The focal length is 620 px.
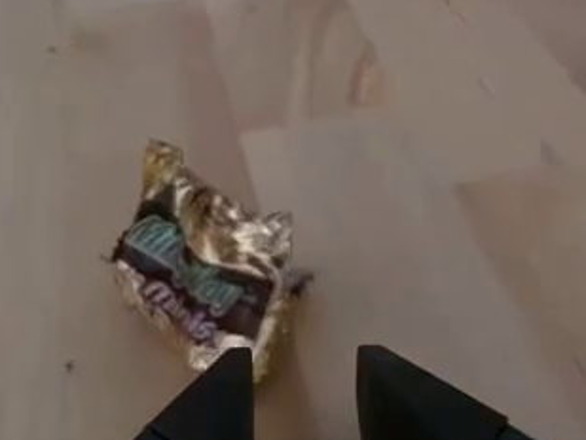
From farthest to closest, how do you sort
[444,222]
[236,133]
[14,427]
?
[236,133]
[444,222]
[14,427]

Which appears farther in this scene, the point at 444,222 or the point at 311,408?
the point at 444,222

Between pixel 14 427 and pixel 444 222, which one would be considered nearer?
pixel 14 427

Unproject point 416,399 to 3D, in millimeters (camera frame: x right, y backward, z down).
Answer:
(16, -82, 24)

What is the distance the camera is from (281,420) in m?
0.11

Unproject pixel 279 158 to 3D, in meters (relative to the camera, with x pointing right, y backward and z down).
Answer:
(-0.004, -0.163, -0.016)

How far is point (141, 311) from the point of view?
123 millimetres

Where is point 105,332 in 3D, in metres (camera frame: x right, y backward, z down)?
(-0.041, -0.129, 0.024)

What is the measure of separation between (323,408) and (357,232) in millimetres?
45

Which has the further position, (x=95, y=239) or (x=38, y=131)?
(x=38, y=131)

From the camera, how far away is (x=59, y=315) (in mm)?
132

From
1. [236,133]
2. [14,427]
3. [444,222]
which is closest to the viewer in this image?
[14,427]

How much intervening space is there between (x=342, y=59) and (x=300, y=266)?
0.08 metres

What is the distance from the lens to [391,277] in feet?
0.44

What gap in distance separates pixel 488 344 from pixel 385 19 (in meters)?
0.12

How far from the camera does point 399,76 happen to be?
0.18 m

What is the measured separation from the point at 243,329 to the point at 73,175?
0.07 m

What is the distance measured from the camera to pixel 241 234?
0.12m

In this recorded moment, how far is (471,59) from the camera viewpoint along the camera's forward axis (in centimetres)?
18.6

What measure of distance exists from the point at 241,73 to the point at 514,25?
8.4 cm

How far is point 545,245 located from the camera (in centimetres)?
13.9

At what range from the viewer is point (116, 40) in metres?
0.20

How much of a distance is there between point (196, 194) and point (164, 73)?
81 millimetres
